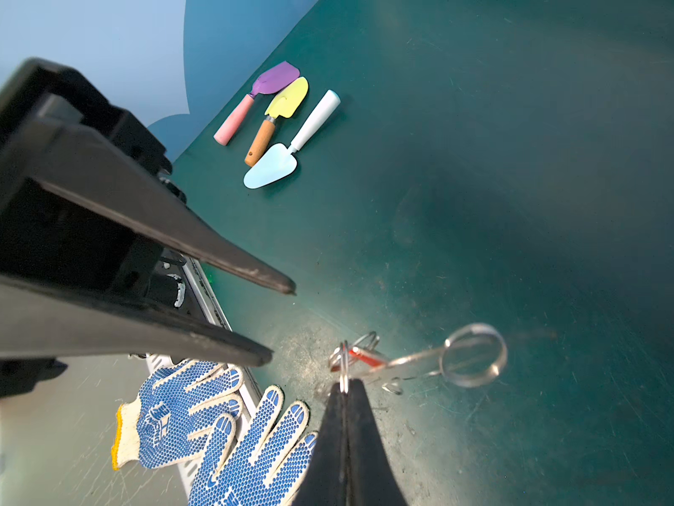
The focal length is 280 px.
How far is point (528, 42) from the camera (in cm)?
38.3
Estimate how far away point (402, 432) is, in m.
0.290
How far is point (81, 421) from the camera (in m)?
0.459
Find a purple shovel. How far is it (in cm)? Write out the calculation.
Pixel: (283, 74)
Edges: (214, 137), (291, 65)
Size in pixels = √((291 - 214)² + (137 - 65)²) = 105 px
Actual size ≈ 19.9 cm
Depth = focal length · actual size / size in pixels = 280 · 19.9 / 105 = 53.1 cm
